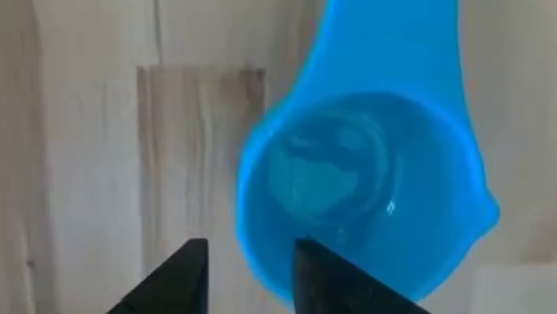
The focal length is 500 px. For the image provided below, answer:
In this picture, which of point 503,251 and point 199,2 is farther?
point 503,251

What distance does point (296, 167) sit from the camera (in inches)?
7.19

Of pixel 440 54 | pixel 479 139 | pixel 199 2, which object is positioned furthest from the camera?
pixel 479 139

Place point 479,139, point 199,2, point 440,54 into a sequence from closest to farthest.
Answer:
point 440,54 → point 199,2 → point 479,139

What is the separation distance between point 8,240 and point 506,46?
197mm

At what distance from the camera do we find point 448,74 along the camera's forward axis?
0.15 meters

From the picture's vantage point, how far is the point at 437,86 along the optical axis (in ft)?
0.48

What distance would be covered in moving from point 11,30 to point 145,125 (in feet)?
0.18

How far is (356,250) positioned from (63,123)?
0.11 metres

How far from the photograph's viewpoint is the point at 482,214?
158 mm

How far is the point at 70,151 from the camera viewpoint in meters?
0.17

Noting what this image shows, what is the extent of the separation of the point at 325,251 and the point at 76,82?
11.1 cm

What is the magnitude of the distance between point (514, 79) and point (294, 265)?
13.4cm

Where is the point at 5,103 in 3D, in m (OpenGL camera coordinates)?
(-0.094, 0.019, -0.162)

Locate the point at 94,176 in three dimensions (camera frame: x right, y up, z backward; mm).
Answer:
(-67, -7, -174)

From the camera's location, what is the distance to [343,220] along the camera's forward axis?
0.19 meters

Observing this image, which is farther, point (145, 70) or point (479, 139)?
point (479, 139)

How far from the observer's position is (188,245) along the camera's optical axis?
0.10 meters

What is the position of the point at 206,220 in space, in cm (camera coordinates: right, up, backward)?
(-2.7, -2.4, -18.7)

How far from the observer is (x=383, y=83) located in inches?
5.66

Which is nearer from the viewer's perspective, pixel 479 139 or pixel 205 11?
pixel 205 11

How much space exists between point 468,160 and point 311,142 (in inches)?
2.05

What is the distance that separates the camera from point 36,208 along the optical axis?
0.17m
